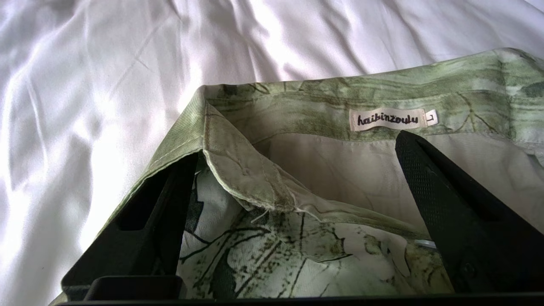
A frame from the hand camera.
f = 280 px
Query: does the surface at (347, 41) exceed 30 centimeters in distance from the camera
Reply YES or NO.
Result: NO
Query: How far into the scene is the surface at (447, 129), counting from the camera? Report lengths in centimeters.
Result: ~17.5 centimeters
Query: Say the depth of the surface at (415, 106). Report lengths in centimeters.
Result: ~18.6 centimeters
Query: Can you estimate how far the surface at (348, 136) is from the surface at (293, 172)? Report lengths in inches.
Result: ~1.8 inches
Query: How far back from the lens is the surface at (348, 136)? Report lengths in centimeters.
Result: ~17.7 centimeters
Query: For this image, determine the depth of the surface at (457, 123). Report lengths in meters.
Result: ~0.176 meters
